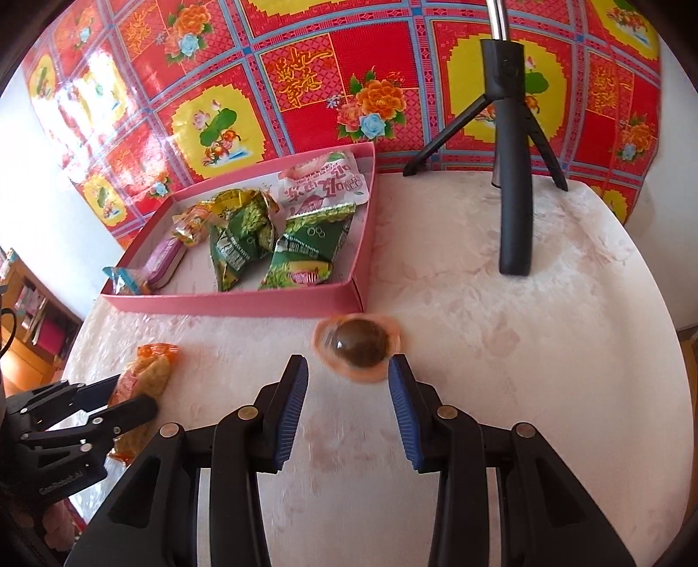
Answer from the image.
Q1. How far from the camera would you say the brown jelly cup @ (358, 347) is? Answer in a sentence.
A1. Measured from the camera, the brown jelly cup @ (358, 347) is 5.0 in away.

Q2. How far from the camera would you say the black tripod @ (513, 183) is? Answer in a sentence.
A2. Measured from the camera, the black tripod @ (513, 183) is 5.1 in away.

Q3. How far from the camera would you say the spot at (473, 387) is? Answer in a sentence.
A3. Measured from the camera, the spot at (473, 387) is 4.4 in away.

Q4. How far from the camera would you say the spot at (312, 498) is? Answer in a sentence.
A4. Measured from the camera, the spot at (312, 498) is 3.8 in away.

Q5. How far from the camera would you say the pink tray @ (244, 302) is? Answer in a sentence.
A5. Measured from the camera, the pink tray @ (244, 302) is 5.9 in away.

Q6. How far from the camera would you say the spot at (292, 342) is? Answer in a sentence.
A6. Measured from the camera, the spot at (292, 342) is 6.0 in away.

